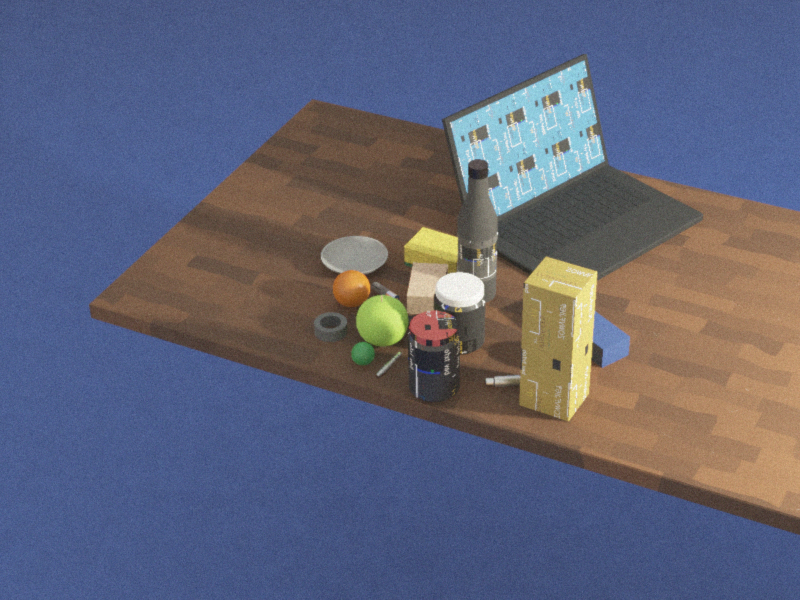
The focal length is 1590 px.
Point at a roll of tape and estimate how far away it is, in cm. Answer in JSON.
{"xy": [331, 332], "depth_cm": 234.8}
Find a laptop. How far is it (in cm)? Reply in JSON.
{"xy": [559, 176], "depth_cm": 266.2}
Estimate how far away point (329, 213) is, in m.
2.642
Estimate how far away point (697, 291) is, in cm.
244.6
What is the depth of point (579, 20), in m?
5.064
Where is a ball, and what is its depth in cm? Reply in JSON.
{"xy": [363, 353], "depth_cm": 229.0}
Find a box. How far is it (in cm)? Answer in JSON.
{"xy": [423, 286], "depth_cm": 240.9}
